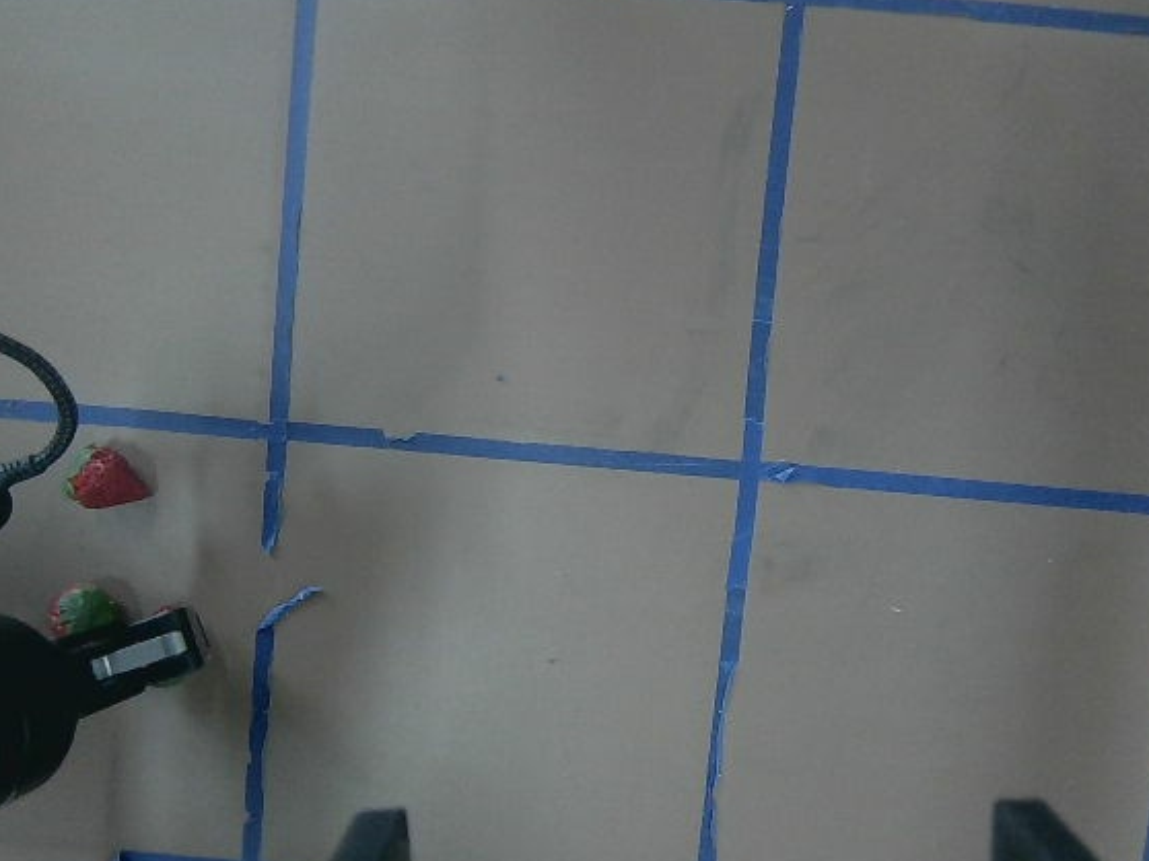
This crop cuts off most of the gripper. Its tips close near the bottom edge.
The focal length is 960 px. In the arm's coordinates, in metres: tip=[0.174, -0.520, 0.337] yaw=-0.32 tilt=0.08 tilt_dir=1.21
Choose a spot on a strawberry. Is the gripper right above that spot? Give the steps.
Strawberry: pixel (106, 480)
Where the gripper would land: (652, 581)
Offset right in the image ≈ -0.267 m
Offset up in the image ≈ 0.058 m
Image right, in the arm's axes = (cos(yaw), sin(yaw)) = (cos(-0.32), sin(-0.32)) = (0.949, -0.315)
Image up, in the arm's axes = (-sin(yaw), cos(yaw)) = (0.315, 0.949)
Move = offset right × image right + offset up × image up = -0.267 × (0.949, -0.315) + 0.058 × (0.315, 0.949) = (-0.235, 0.139) m
New position = tip + move = (0.174, -0.520) + (-0.235, 0.139) = (-0.061, -0.381) m
Distance to move = √((-0.235)² + 0.139²) = 0.273 m
Lined up (within 0.02 m)? 0.273 ≥ 0.02, so no
